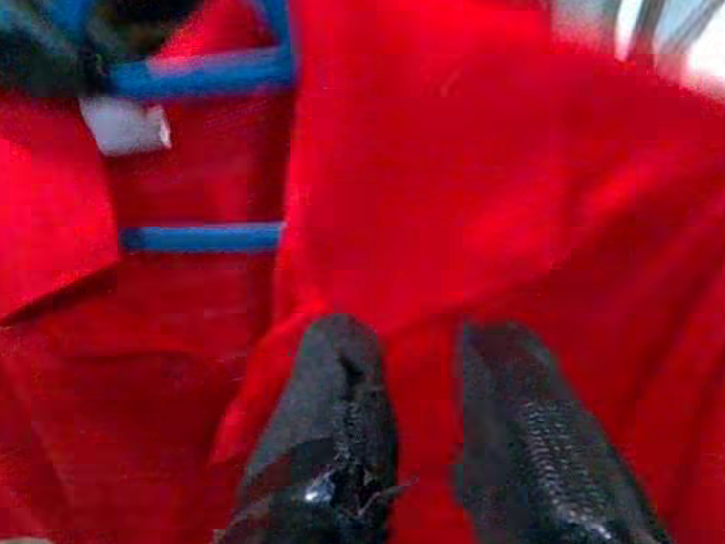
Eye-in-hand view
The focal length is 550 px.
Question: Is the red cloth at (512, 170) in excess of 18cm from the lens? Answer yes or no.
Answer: No.

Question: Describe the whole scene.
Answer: A bright red garment fills most of the view, with a blue hanger and a small white tag at the upper left. Two black gripper fingers reach in from the bottom. The image is blurry, with a dark patch in the top left corner and a bright, cluttered area at the top right.

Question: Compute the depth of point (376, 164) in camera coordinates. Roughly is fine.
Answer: It's 13cm away.

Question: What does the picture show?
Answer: Two black gripper fingers are in front of a red garment with a blue hanger.

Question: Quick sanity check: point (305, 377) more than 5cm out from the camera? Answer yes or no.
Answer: Yes.

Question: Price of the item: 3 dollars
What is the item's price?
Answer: 3 dollars

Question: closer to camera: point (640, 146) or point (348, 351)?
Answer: That would be point (348, 351).

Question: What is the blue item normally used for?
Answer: Hanging up clothes

